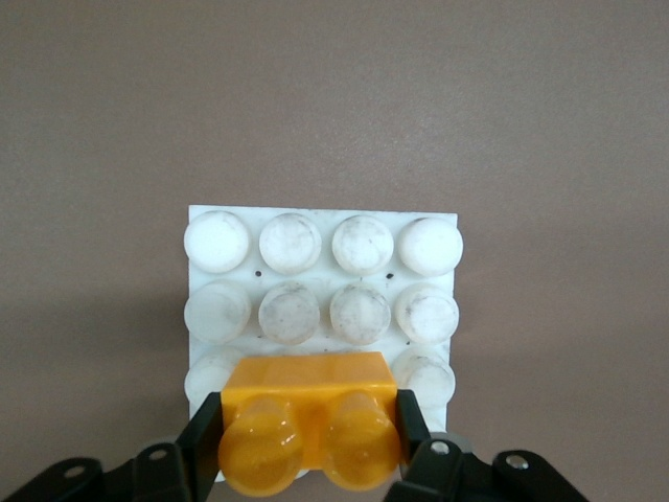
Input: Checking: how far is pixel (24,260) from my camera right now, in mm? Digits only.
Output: 185
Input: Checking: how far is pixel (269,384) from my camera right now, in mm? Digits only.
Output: 148
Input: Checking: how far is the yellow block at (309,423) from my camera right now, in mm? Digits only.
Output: 146
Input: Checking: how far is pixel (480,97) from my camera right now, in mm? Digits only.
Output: 194
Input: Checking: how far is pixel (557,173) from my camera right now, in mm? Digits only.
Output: 200
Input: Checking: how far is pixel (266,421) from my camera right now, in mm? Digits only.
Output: 130
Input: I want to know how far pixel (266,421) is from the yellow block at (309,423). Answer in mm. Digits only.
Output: 22
